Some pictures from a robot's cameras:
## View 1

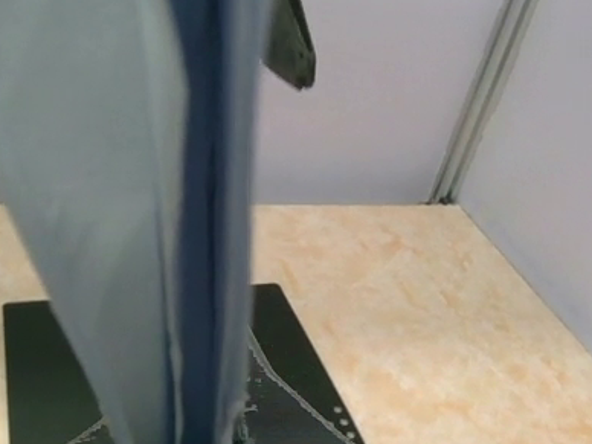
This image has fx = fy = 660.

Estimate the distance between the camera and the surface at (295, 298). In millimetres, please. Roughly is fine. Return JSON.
{"value_mm": 761}
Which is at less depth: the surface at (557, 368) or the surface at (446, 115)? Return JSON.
{"value": "surface at (557, 368)"}
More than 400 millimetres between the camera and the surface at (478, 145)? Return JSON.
{"value": true}
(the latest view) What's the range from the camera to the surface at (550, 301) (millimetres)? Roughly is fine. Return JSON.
{"value_mm": 878}
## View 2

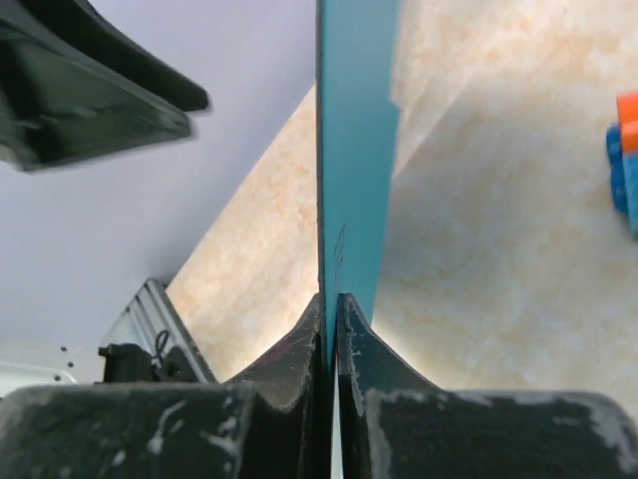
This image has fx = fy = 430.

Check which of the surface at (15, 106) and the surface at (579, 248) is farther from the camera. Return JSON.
{"value": "surface at (579, 248)"}
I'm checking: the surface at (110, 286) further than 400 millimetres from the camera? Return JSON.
{"value": true}
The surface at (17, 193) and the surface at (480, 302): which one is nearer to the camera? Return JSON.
{"value": "surface at (480, 302)"}
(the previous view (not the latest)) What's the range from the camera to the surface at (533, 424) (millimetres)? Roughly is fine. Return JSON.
{"value_mm": 682}
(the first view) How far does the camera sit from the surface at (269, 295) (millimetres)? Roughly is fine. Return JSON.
{"value_mm": 754}
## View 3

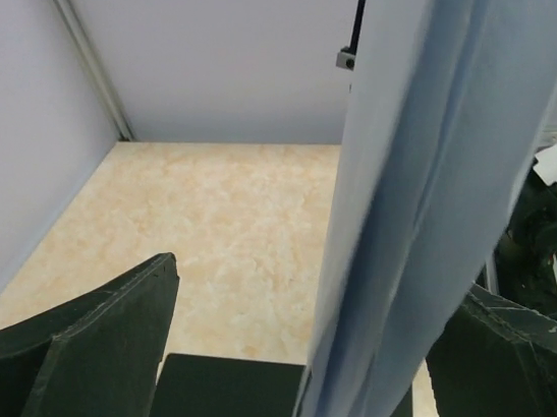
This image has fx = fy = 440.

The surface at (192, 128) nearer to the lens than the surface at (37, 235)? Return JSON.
{"value": false}
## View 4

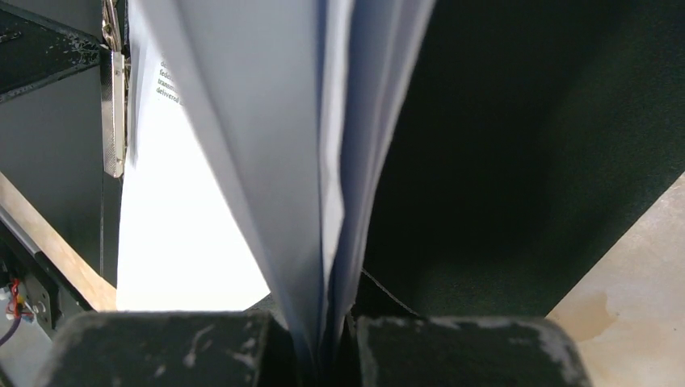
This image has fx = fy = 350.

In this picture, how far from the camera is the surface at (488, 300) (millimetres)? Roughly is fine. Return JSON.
{"value_mm": 127}
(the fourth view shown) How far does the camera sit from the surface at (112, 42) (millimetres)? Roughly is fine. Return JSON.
{"value_mm": 176}
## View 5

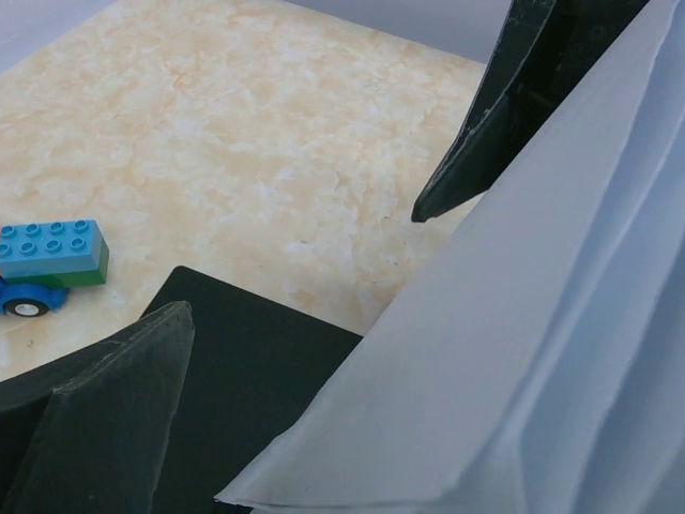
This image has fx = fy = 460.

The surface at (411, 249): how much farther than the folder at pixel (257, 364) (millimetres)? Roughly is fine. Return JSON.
{"value_mm": 82}
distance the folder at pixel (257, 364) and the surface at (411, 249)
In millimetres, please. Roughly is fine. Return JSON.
{"value_mm": 171}
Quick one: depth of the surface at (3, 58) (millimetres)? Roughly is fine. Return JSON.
{"value_mm": 501}
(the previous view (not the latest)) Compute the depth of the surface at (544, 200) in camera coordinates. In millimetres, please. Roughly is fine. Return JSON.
{"value_mm": 108}
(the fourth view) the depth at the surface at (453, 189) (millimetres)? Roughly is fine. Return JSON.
{"value_mm": 121}
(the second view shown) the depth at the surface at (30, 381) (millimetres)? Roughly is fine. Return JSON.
{"value_mm": 478}
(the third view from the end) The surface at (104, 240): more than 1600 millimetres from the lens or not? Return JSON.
{"value": false}
